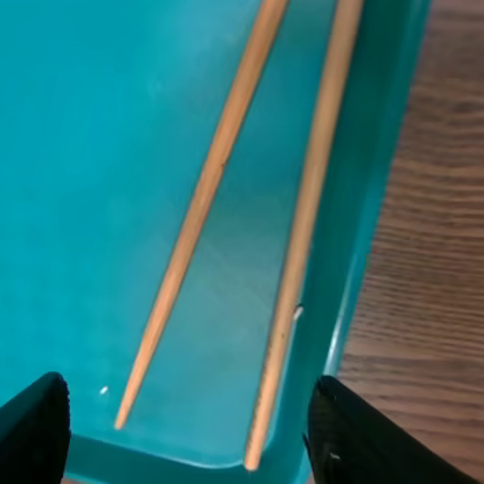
Tell me how to nudge the arm so it's aiming right at the stick at pixel <347, 37>.
(1) right: 0.04 metres; up: 0.07 metres
(2) right: 0.04 metres; down: 0.07 metres
(3) left: 0.04 metres; down: 0.07 metres
(4) left: 0.04 metres; up: 0.07 metres
Answer:
1
Tell me the along-axis distance from the gripper's tips to the stick at pixel <347, 37>.
(1) 0.06 metres
(2) 0.02 metres
(3) 0.04 metres
(4) 0.01 metres
Answer:
1
